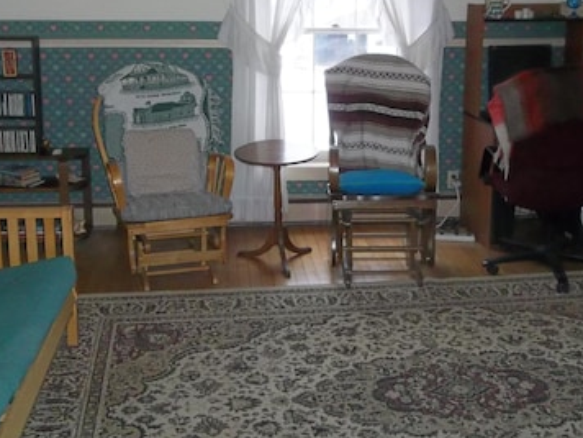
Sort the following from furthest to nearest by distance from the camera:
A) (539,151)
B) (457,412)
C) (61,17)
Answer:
(61,17) → (539,151) → (457,412)

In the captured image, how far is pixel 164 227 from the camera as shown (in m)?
4.60

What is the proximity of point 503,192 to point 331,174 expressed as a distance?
939mm

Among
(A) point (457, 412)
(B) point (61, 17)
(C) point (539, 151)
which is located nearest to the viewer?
(A) point (457, 412)

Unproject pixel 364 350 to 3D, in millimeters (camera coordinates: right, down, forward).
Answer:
(328, 585, 3880)

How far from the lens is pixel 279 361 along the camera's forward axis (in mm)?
3777

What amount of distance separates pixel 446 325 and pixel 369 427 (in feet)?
3.39

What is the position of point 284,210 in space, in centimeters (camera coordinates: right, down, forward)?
(-5, -6, 579)

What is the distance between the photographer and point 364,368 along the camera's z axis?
3708 millimetres

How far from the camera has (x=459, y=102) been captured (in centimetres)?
573

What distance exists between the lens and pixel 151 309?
14.3ft

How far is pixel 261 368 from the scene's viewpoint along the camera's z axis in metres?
3.72

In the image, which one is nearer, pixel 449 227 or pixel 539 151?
pixel 539 151

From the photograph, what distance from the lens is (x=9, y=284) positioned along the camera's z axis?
11.1 ft

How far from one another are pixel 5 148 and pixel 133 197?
105 centimetres

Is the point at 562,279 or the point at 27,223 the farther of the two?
the point at 562,279

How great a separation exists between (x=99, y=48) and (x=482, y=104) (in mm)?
2488

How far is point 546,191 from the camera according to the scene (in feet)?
14.6

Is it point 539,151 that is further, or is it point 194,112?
point 194,112

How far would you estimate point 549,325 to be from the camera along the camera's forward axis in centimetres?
412

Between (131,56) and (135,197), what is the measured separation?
1137 millimetres

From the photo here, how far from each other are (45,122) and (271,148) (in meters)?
1.57

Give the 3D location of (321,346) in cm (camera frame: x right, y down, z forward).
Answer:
(14, 58, 392)
